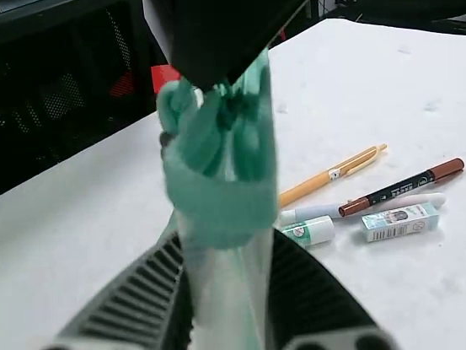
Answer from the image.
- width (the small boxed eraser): 20 millimetres.
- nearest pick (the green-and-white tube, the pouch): The pouch.
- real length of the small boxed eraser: 58 millimetres.
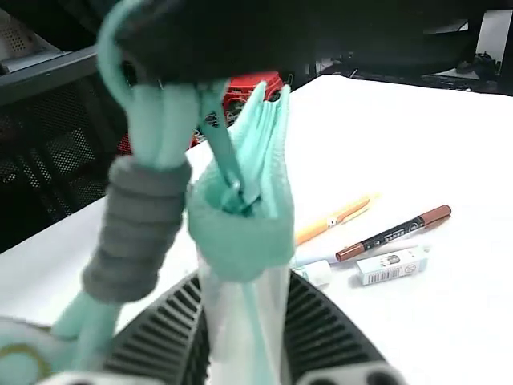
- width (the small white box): 21 millimetres.
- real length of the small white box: 59 millimetres.
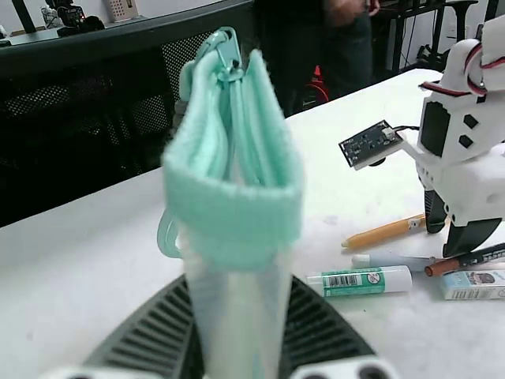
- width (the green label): 17 millimetres.
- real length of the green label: 47 millimetres.
